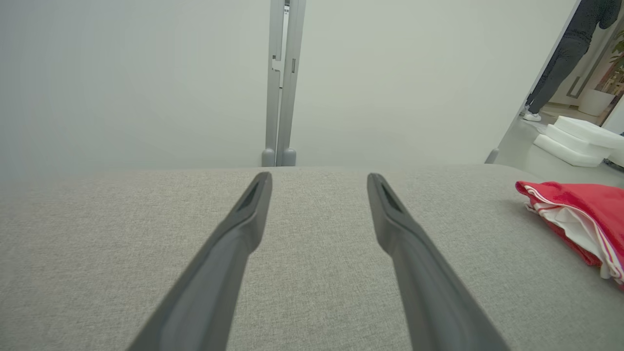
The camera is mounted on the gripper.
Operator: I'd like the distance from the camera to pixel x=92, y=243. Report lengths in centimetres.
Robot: 23.2 cm, roughly.
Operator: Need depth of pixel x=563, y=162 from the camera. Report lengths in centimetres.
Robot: I'd say 149.5 cm.
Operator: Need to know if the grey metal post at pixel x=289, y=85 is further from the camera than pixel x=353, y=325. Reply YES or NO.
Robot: YES
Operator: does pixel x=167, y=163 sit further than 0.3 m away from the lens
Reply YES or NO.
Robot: YES
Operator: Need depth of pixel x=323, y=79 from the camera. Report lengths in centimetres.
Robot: About 66.6 cm.
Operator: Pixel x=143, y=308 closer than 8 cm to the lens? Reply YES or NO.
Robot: NO
